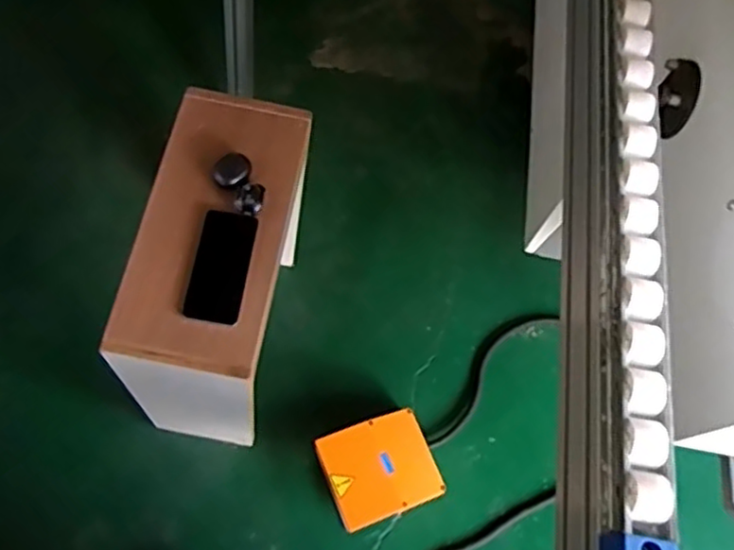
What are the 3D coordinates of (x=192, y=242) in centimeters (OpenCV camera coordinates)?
(-23.6, -4.4, 88.7)

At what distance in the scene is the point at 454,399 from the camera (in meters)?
1.387

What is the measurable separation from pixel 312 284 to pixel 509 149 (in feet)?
2.034

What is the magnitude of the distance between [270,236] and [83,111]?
0.934 meters

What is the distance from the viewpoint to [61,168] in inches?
61.79

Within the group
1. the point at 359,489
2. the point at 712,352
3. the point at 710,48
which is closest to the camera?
the point at 712,352

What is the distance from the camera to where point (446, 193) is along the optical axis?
5.304 feet

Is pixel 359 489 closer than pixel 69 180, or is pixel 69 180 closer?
pixel 359 489

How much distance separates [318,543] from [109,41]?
4.016ft

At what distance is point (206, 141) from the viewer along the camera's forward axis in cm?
93.7

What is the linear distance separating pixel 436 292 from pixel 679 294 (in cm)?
68.0

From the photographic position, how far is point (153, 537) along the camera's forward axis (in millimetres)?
1224

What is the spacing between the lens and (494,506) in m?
1.302

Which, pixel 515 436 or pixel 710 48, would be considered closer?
pixel 710 48

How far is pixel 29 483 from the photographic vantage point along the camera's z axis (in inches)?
47.67

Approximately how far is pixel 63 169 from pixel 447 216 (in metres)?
0.932

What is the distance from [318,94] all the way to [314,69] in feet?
0.222

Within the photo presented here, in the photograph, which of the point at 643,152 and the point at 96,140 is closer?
the point at 643,152

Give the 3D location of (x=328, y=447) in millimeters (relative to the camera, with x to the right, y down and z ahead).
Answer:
(-70, 311, 1199)

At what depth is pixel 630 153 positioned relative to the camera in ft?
1.965

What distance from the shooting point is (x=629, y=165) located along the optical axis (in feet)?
1.935

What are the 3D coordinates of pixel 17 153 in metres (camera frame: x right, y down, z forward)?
(-0.836, -0.291, 1.539)

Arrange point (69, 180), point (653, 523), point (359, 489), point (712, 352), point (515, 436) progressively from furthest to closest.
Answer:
point (69, 180) > point (515, 436) > point (359, 489) > point (712, 352) > point (653, 523)
